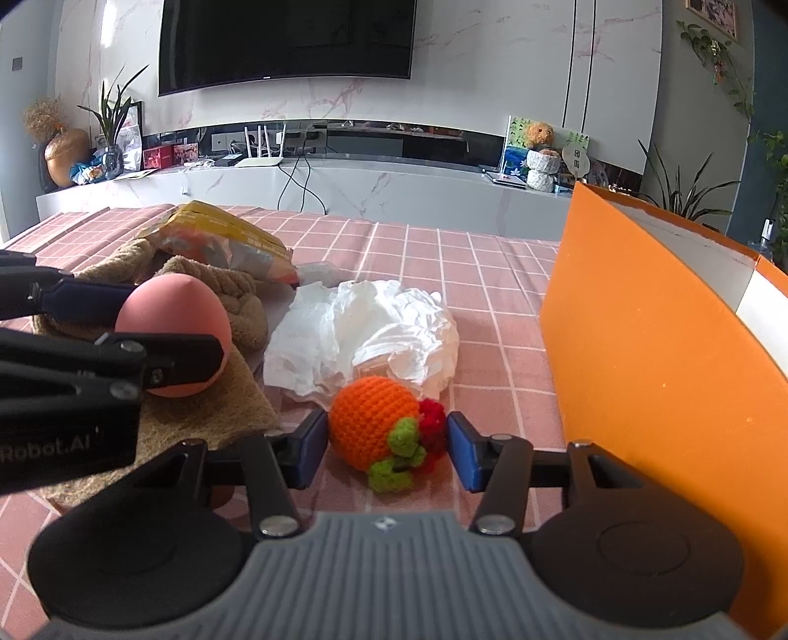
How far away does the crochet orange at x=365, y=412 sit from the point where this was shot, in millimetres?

133mm

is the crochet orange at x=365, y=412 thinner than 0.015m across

Nope

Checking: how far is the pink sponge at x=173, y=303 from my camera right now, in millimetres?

118mm

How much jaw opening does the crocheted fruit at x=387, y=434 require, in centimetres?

4.7cm

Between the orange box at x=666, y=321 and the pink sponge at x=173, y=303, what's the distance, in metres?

0.179m

